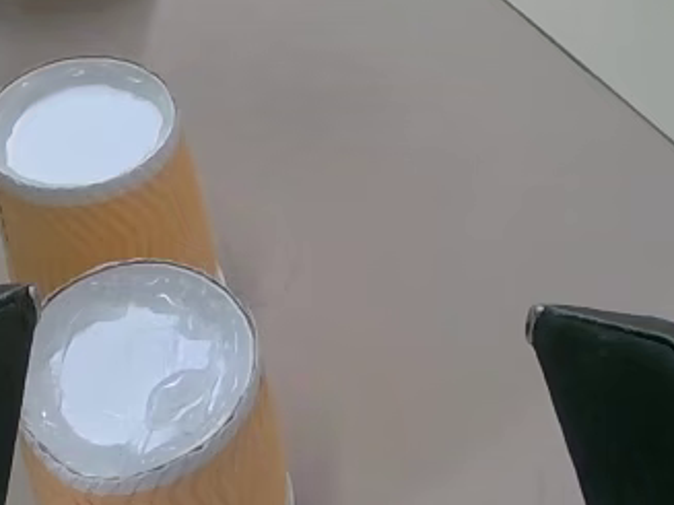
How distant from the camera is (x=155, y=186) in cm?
20.2

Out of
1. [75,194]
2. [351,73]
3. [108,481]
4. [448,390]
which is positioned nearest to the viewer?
[108,481]

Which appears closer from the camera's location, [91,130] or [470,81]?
[91,130]

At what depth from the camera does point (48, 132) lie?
20.2cm

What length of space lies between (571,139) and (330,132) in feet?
0.32

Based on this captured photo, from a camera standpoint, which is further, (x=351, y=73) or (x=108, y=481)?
(x=351, y=73)

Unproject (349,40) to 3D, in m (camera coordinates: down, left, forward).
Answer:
(-0.095, -0.005, 0.373)

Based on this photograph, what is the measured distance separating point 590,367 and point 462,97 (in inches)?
10.76

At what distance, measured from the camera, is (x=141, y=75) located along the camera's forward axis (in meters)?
0.22

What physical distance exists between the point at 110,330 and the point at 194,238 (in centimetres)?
6.7

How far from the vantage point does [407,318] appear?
0.919ft

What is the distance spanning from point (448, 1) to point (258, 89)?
11.2cm

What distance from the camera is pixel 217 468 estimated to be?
15.8 cm

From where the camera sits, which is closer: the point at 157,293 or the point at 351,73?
the point at 157,293

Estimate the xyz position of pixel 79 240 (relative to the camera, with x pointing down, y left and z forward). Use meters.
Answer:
(-0.003, 0.064, 0.199)

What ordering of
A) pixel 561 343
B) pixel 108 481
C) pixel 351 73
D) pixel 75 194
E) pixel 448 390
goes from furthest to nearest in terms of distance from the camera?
pixel 351 73 → pixel 448 390 → pixel 75 194 → pixel 108 481 → pixel 561 343

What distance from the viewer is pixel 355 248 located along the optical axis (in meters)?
0.30

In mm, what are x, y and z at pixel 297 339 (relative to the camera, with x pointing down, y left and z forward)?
(28, 13, 270)

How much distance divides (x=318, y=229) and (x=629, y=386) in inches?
8.60

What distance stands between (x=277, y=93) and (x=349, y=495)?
0.18 meters

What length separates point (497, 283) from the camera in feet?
0.96

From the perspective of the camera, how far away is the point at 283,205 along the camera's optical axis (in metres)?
0.31

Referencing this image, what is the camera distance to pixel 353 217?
0.31 metres
